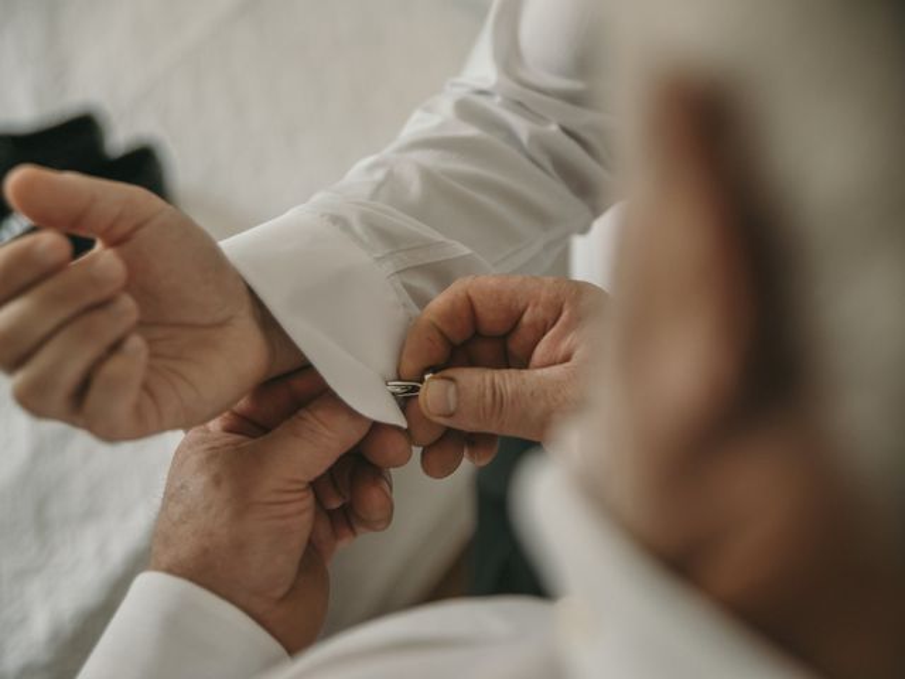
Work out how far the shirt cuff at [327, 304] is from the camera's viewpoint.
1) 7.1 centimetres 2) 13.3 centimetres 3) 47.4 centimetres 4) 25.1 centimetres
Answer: 3)
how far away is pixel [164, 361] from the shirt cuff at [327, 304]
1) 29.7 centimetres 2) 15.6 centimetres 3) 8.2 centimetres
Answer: 3)
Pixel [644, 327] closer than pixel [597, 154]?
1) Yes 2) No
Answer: 1)
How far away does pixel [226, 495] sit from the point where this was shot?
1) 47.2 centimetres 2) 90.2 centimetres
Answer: 1)
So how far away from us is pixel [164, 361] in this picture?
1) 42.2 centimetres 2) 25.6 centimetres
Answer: 1)
